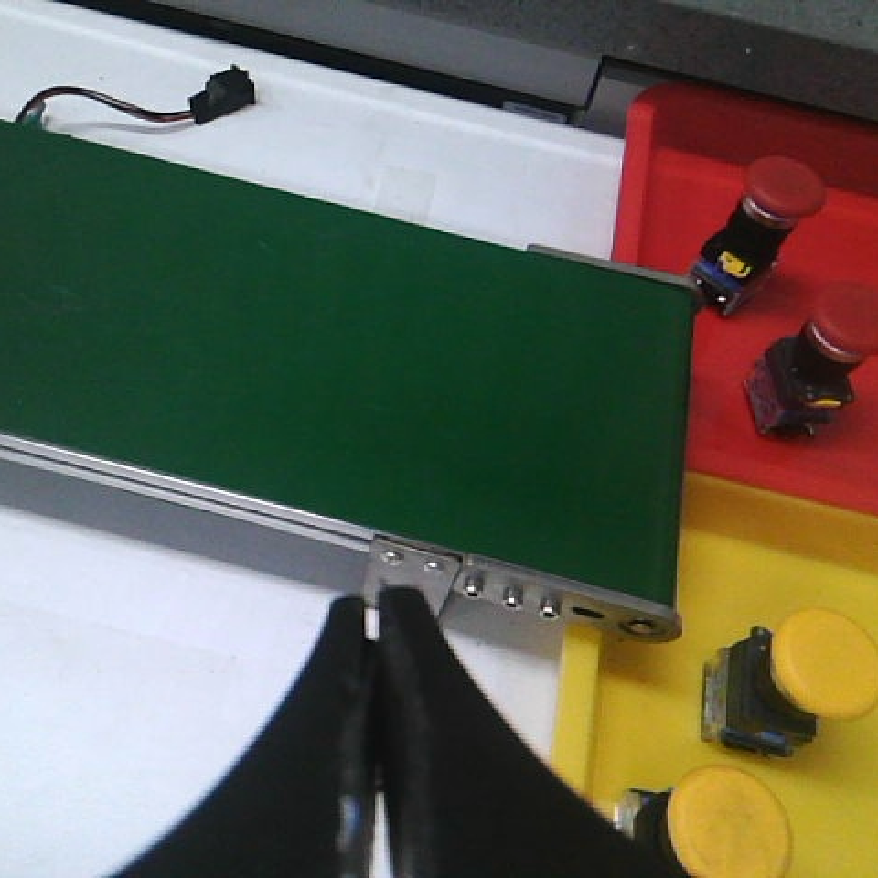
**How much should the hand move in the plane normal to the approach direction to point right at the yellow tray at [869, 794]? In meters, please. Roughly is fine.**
Right: 0.19 meters; down: 0.19 meters.

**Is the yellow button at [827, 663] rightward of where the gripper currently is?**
Yep.

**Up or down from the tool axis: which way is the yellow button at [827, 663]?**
Down.

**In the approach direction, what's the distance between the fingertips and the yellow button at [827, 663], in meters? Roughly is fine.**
0.16 meters.

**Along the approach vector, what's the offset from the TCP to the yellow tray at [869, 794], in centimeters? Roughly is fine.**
19 centimeters.

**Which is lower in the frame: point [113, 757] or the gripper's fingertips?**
Point [113, 757].

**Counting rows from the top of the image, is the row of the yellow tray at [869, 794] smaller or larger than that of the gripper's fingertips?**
Larger.

